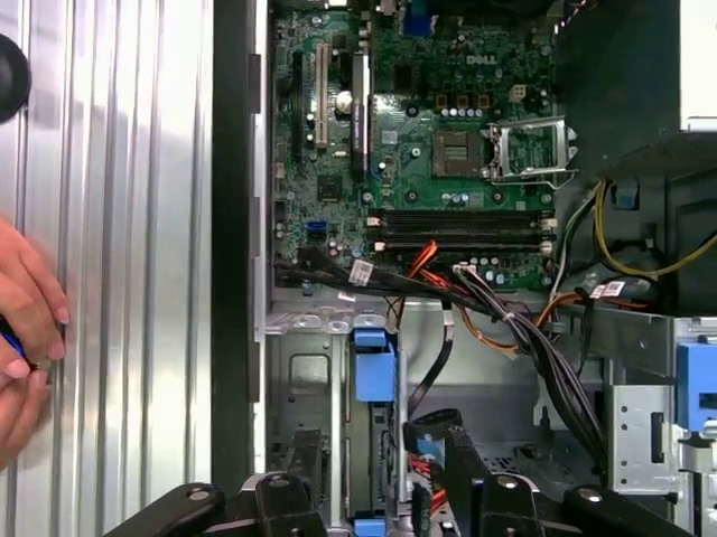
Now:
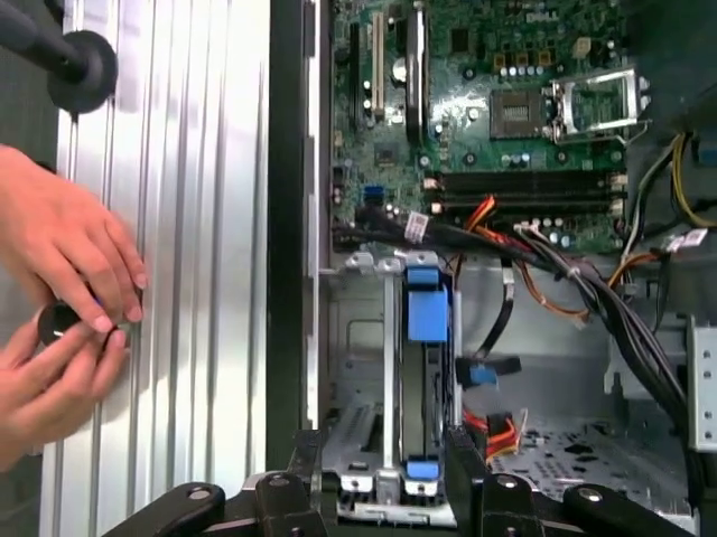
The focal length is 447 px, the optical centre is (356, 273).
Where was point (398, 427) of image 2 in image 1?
[345, 483]
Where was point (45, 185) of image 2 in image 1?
out of view
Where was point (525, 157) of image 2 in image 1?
[465, 196]
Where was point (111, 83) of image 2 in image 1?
[23, 94]
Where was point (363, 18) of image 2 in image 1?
[306, 46]
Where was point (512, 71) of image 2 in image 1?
[453, 111]
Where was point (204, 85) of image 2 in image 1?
[134, 103]
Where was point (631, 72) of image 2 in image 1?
[561, 122]
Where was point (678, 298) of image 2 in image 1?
[599, 341]
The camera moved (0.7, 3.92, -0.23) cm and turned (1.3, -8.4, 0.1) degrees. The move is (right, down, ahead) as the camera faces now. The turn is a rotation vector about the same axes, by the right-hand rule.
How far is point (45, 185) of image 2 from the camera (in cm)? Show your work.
In image 1: out of view, so can't triangulate
Depth ≈ 39.8 cm
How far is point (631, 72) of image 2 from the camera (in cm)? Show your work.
In image 1: (561, 122)
Lens distortion: small
With the camera's turn undone = (561, 122) rotated by (-1.3, 8.4, -0.1) degrees = (644, 121)
Disparity in y = 121 − 72 = 49 px
Pixels from centre = 121 − 273 = -152 px
Depth = (focal length × move down − pixels from centre × move ahead) / disparity = (447 × 3.92 − (-152) × (-0.23)) / 49 = (1752.24 − 34.96) / 49 = 1717.28 / 49 = 35.0 cm
